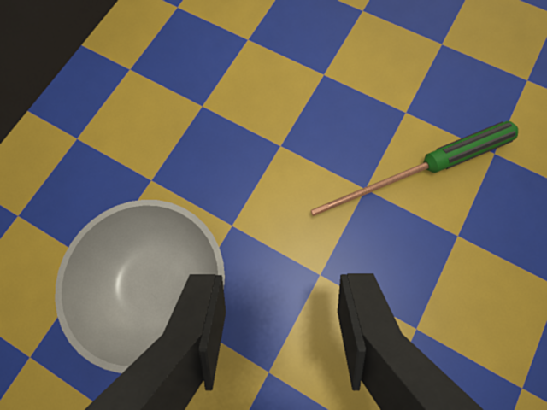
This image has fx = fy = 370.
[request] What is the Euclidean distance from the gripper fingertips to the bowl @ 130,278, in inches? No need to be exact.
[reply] 4 in, roughly.
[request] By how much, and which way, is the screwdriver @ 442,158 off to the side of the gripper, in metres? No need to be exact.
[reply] Just about 0.09 m to the right.
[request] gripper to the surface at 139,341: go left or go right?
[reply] For the surface at 139,341, it's left.
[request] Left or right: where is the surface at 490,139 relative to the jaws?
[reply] From what I can see, right.
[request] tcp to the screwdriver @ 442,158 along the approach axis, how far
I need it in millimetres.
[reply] Estimated 94 mm.
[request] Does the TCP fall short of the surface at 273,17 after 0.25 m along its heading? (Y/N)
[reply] N.
